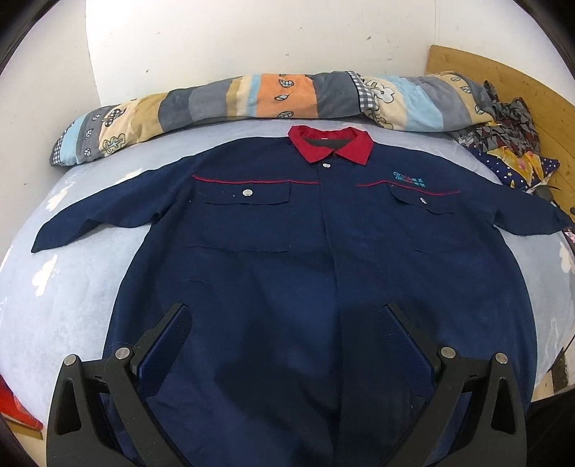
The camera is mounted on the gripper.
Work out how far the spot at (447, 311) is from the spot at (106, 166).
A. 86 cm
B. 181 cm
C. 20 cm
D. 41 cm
A

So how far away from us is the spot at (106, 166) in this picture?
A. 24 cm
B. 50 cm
B

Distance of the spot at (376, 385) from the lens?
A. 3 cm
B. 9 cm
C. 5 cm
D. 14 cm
D

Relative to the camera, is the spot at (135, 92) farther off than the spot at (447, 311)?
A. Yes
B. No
A

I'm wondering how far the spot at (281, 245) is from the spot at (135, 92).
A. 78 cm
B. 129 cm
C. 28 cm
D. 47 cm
B

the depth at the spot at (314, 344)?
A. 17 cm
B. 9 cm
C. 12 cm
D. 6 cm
A

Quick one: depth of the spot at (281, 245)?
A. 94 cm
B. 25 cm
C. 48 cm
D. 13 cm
B

